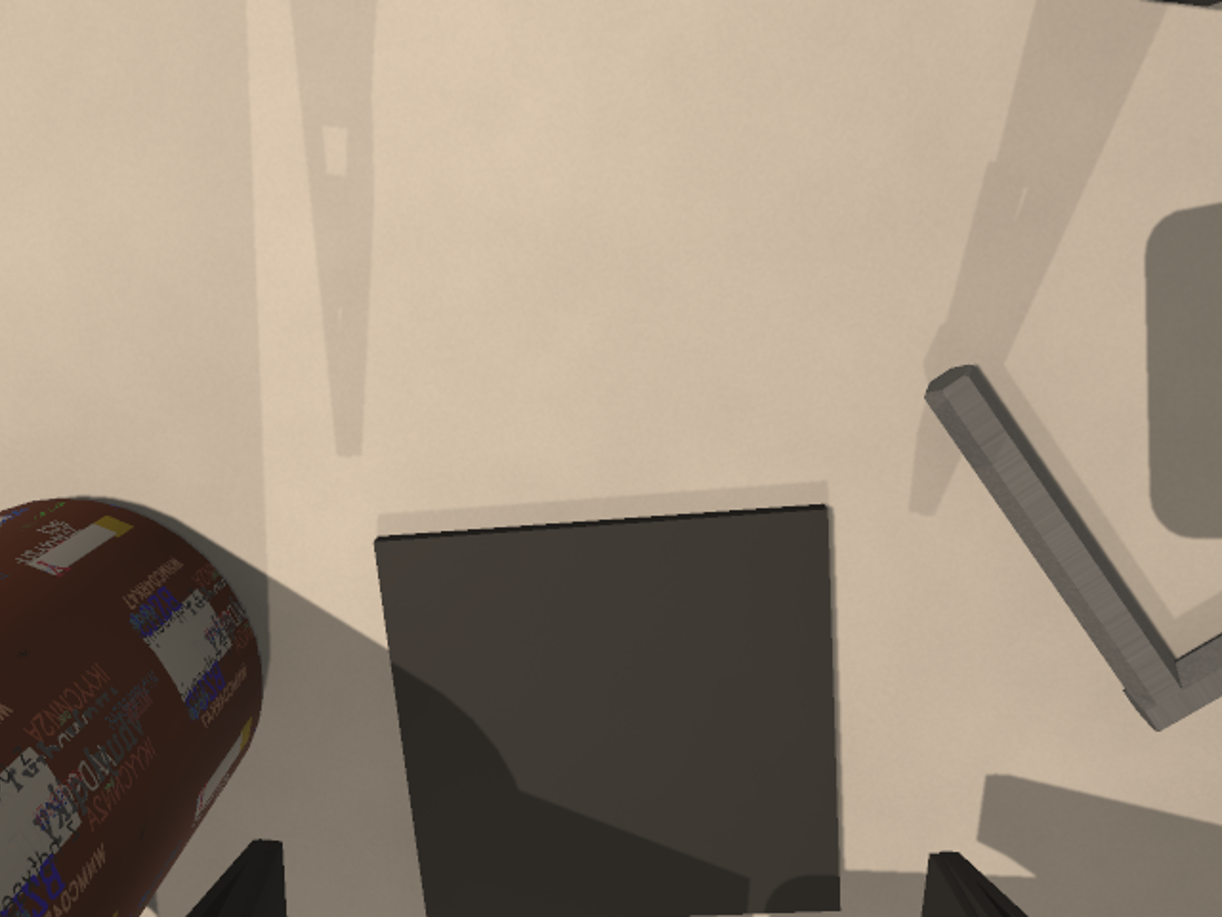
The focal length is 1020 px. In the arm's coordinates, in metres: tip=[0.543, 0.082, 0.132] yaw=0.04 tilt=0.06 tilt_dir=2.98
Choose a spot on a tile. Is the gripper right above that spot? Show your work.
Tile: pixel (619, 715)
Going straight down, the gripper lands at: (604, 740)
Offset right in the picture ~ 0.002 m
Offset up in the picture ~ 0.005 m
Picture right, in the arm's axes = (cos(yaw), sin(yaw)) = (cos(0.04), sin(0.04)) = (0.999, 0.040)
Picture up, in the arm's axes = (-sin(yaw), cos(yaw)) = (-0.040, 0.999)
Move = offset right * picture right + offset up * picture up = 0.002 * (0.999, 0.040) + 0.005 * (-0.040, 0.999) = (0.002, 0.005) m
New position = tip + move = (0.543, 0.082) + (0.002, 0.005) = (0.545, 0.087) m
Distance to move = sqrt(0.002**2 + 0.005**2) = 0.005 m
Lined up (within 0.02 m)? 0.005 < 0.02, so yes
